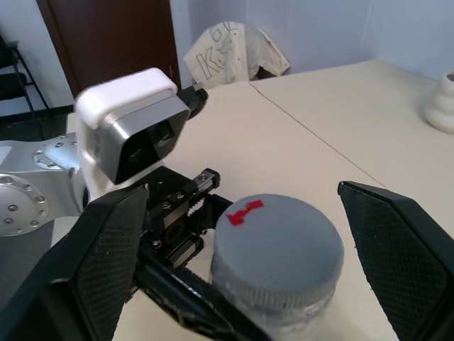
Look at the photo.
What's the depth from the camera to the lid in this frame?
0.103 metres
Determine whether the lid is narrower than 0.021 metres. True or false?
False
